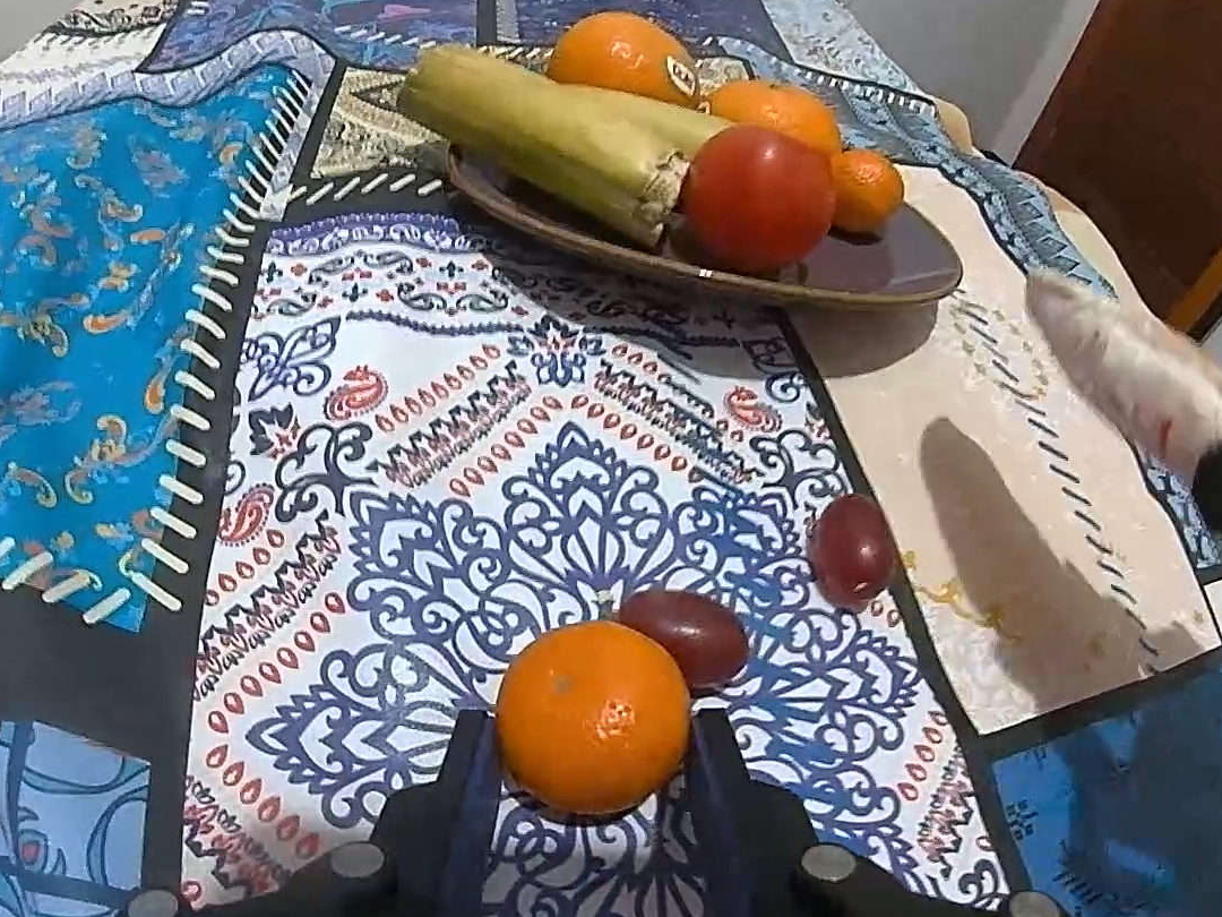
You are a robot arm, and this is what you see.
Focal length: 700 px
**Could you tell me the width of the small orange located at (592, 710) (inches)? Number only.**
1.3

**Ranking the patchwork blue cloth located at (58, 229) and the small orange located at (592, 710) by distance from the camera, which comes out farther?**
patchwork blue cloth

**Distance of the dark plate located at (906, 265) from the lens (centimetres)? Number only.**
23.2

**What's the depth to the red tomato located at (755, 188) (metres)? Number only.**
0.175

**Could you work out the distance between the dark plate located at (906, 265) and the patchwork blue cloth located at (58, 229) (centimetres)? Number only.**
30.4

